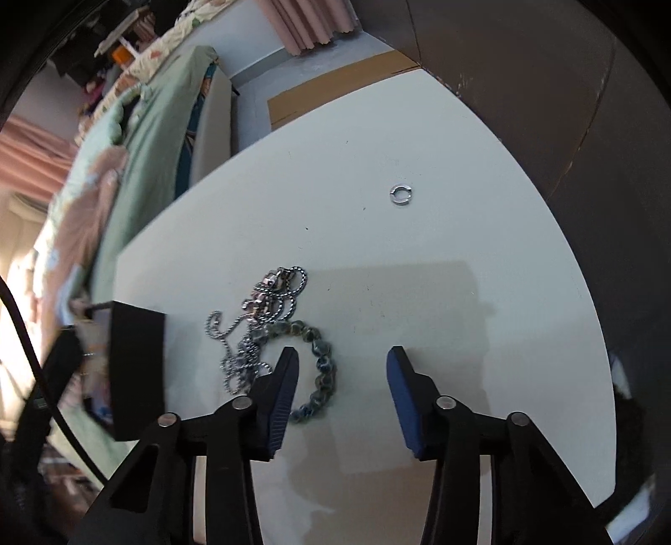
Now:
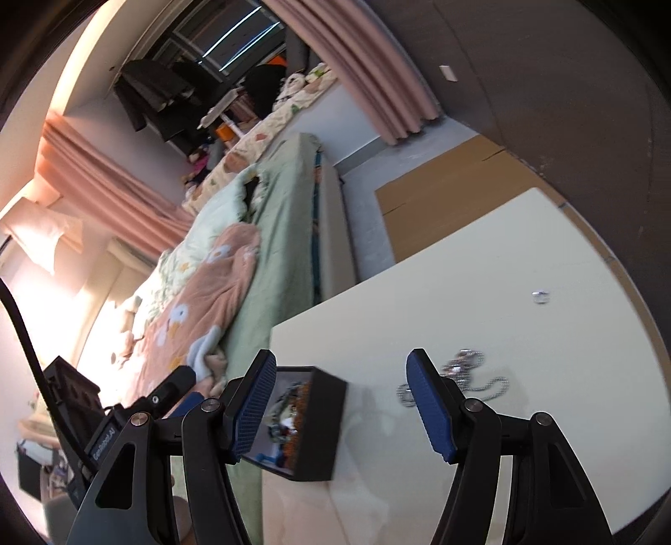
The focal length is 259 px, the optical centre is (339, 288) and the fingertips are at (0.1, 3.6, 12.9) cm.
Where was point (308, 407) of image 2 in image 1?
[111, 348]
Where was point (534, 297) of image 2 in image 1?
[391, 195]
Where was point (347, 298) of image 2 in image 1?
[182, 210]
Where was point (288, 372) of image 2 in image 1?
[101, 310]
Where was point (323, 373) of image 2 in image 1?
[129, 307]
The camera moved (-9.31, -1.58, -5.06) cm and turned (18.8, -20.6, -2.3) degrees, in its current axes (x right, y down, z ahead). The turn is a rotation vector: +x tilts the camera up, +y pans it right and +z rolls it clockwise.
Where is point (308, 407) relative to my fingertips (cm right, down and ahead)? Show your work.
In image 1: (111, 348)
Lens distortion: too large to triangulate
Estimated depth ≈ 21.7 cm
Right of the camera ≈ -2.8 cm
Down from the camera ≈ 10.8 cm
Offset = (right, down, depth) - fingertips = (-2.8, 10.8, 21.7) - (0.1, 3.6, 12.9) = (-2.9, 7.2, 8.8) cm
Would the fingertips close on that exact spot? no
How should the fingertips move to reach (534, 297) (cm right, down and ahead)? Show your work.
In image 1: (391, 195)
Lens distortion: too large to triangulate
Estimated depth ≈ 18.6 cm
Right of the camera ≈ 17.6 cm
Down from the camera ≈ 0.8 cm
Offset = (right, down, depth) - fingertips = (17.6, 0.8, 18.6) - (0.1, 3.6, 12.9) = (17.5, -2.8, 5.7) cm
Would the fingertips close on that exact spot? no
